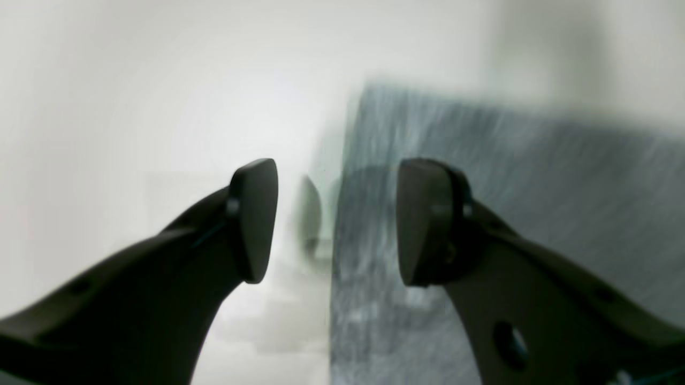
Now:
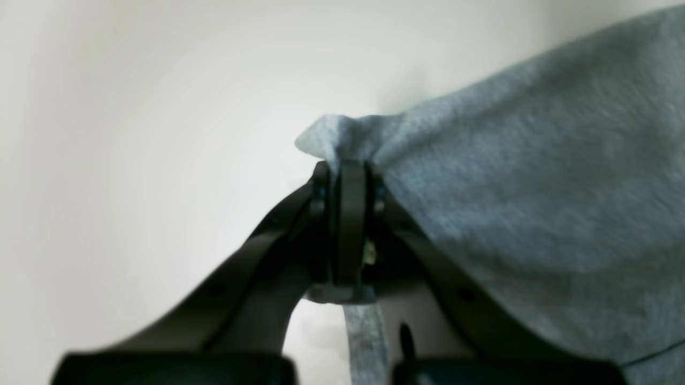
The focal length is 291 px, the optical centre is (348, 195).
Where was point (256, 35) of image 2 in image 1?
[281, 109]
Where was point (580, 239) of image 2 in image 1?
out of view
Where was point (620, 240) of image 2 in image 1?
out of view
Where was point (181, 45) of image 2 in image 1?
[180, 86]
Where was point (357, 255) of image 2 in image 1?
on the gripper
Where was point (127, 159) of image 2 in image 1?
[74, 203]
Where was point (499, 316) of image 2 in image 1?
on the gripper
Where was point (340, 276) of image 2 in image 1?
on the gripper
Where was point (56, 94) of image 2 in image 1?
out of view
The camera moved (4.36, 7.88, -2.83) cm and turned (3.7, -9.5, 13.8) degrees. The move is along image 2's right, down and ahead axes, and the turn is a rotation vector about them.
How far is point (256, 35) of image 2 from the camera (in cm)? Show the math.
In image 1: (281, 109)
Lens distortion: small
With the camera's turn undone = (281, 109) rotated by (-3.7, 9.5, -13.8) degrees = (315, 143)
Shift in y = 143 − 35 = 108 px
Pixels from centre = 143 − 195 = -52 px
Depth = (focal length × move down − pixels from centre × move ahead) ÷ shift = (291 × 7.88 − (-52) × (-2.83)) ÷ 108 = (2293.08 − 147.16) ÷ 108 = 2145.92 ÷ 108 = 19.9 cm
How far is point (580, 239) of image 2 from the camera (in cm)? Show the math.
In image 1: out of view, so can't triangulate
Estimated depth ≈ 14.6 cm
